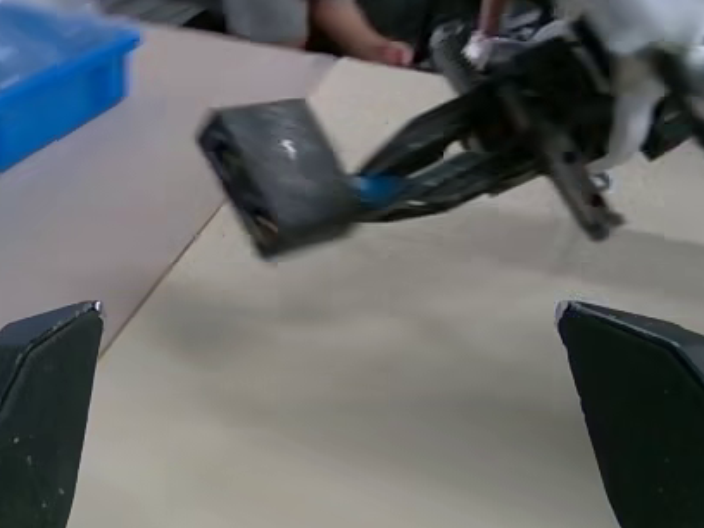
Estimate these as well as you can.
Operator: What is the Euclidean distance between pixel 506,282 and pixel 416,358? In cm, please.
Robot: Roughly 10 cm.
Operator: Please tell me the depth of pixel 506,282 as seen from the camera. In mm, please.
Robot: 411 mm from the camera.
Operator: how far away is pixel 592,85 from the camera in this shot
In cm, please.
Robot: That's 29 cm.
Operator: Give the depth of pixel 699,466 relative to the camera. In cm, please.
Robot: 7 cm from the camera.
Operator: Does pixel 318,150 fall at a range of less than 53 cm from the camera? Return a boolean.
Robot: True
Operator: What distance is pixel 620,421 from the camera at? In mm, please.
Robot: Looks like 90 mm.
